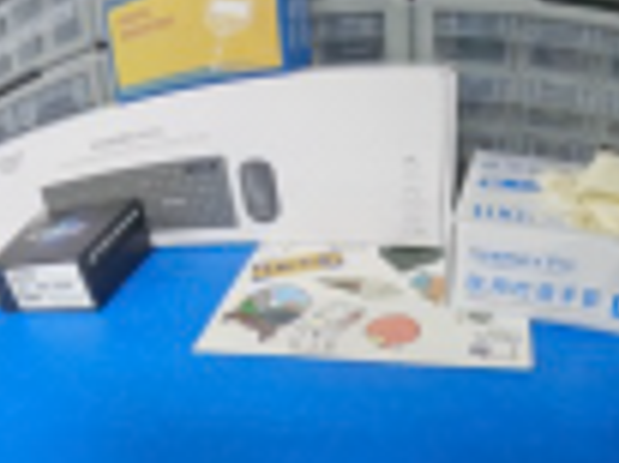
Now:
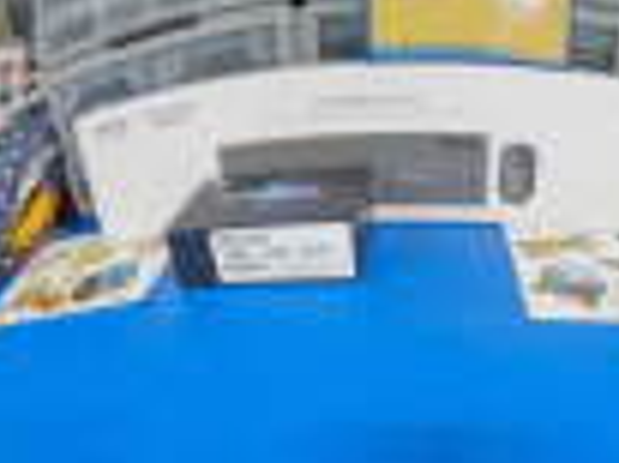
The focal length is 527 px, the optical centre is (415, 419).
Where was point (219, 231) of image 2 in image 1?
[11, 267]
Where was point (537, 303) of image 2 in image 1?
[213, 334]
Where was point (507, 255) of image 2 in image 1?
[235, 279]
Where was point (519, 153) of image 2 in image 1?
[256, 170]
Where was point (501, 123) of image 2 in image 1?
[234, 142]
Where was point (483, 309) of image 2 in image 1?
[165, 340]
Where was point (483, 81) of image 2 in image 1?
[209, 103]
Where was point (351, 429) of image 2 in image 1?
[14, 447]
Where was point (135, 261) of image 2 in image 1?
out of view
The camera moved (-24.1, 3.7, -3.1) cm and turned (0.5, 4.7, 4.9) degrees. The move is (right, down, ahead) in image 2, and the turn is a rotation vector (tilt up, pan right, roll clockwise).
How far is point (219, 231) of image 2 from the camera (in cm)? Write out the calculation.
In image 1: (11, 267)
Lens distortion: too large to triangulate
Depth by eye: about 33.0 cm
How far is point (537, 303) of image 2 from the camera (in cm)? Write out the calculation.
In image 1: (213, 334)
Lens distortion: too large to triangulate
Depth by eye: about 34.1 cm
